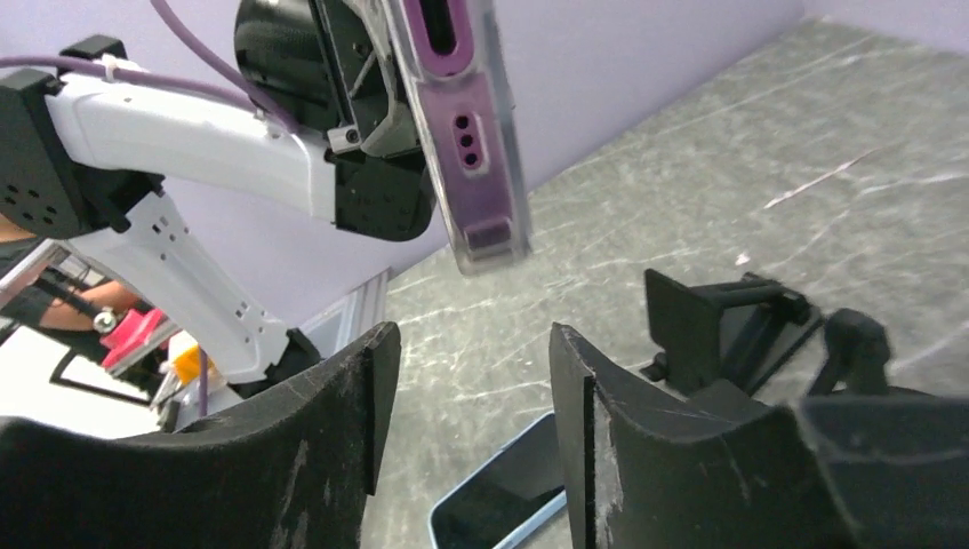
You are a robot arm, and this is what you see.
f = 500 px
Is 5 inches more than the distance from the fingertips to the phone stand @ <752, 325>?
No
